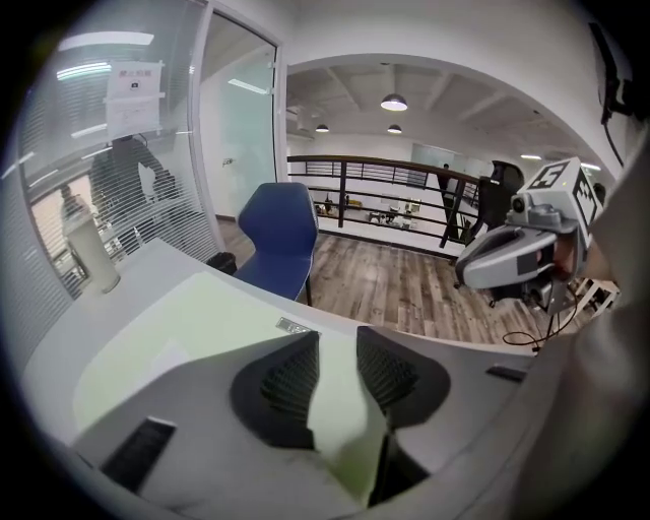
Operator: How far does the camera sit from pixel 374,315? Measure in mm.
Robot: 1003 mm.
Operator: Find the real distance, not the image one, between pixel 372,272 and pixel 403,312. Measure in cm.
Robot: 46.4 cm.
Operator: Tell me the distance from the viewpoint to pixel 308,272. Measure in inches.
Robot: 29.9 in.
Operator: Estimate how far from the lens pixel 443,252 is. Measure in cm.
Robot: 165.0 cm.
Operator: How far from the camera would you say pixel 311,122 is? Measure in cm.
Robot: 378.1 cm.
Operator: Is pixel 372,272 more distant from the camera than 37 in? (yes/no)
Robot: Yes.
